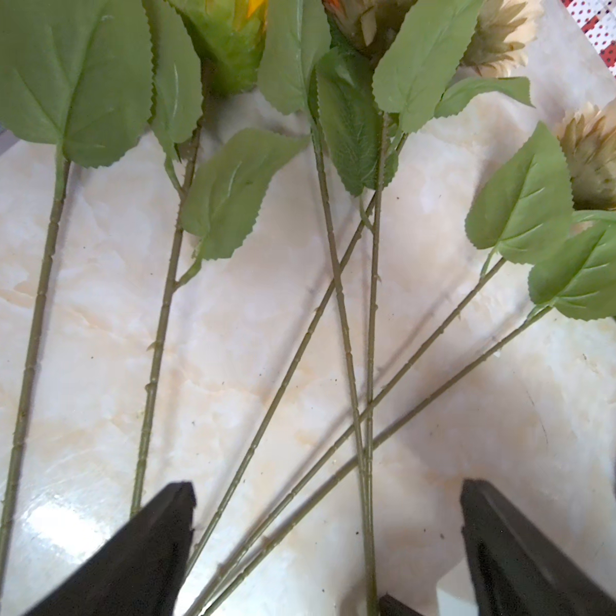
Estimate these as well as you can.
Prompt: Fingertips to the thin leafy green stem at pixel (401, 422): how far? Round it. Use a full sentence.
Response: Measured at the fingertips, my distance to the thin leafy green stem at pixel (401, 422) is 16 cm.

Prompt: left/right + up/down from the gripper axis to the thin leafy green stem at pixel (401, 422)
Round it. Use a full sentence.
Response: To center the thin leafy green stem at pixel (401, 422) on the tool axis, the gripper moves 5 cm to the right and 9 cm down.

